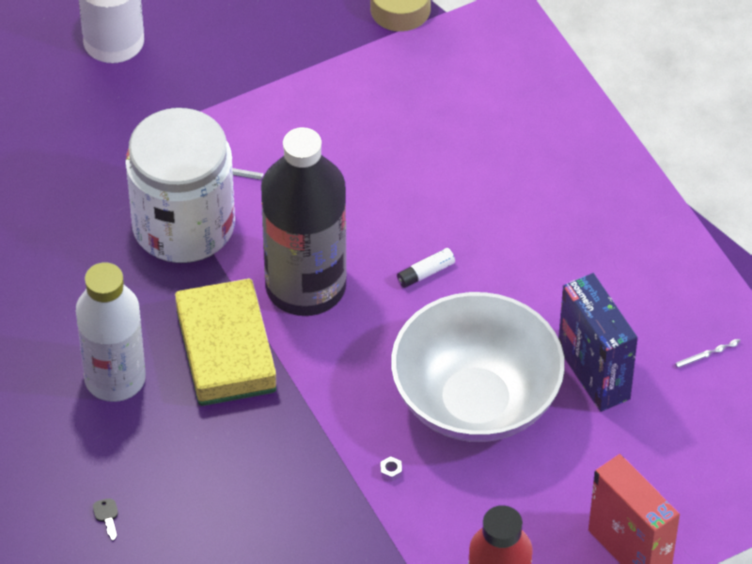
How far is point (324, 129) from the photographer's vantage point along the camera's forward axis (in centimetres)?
280.2

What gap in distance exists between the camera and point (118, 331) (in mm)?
2556

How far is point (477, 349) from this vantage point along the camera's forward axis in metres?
2.652

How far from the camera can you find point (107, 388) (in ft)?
8.588

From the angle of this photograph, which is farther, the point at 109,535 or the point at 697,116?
the point at 697,116

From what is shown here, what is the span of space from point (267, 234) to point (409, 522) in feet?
0.869

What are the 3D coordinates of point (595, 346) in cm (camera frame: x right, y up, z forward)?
(17.7, -5.2, 257.5)

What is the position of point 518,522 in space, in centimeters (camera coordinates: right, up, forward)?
(10.7, -18.1, 240.8)

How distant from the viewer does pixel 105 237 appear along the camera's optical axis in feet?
8.963

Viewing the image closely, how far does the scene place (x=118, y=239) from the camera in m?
2.731

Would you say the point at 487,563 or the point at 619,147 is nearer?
the point at 487,563

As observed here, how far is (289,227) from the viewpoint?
8.486 ft

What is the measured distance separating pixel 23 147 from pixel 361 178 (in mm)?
297

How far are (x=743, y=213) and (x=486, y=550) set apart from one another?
1264 mm

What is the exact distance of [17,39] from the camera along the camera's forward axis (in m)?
2.863

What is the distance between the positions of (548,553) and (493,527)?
15.3 centimetres

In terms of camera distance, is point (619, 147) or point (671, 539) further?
point (619, 147)
